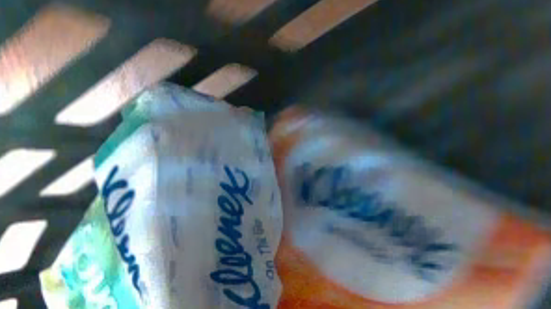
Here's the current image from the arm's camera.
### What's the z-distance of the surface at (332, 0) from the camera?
Approximately 4.2 inches.

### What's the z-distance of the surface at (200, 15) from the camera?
Approximately 3.6 inches.

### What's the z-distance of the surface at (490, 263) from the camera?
Approximately 4.0 inches.

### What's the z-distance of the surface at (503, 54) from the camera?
Approximately 4.9 inches.

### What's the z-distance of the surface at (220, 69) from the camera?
Approximately 4.5 inches.

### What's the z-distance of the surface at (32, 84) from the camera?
Approximately 3.5 inches.

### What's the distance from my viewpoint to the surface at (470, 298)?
Approximately 4.0 inches.

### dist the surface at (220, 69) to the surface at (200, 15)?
Approximately 0.9 inches.

